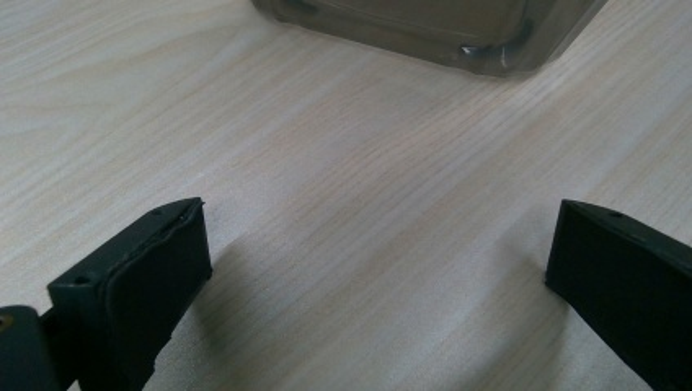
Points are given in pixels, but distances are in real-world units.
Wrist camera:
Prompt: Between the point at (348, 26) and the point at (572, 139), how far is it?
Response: 0.092 meters.

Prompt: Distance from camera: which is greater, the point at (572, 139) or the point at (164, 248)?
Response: The point at (572, 139).

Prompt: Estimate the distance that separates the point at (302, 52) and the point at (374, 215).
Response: 0.072 meters.

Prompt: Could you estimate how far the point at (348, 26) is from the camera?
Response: 0.139 meters.

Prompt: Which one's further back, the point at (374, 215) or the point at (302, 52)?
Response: The point at (302, 52).

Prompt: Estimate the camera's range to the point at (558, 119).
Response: 0.123 meters.

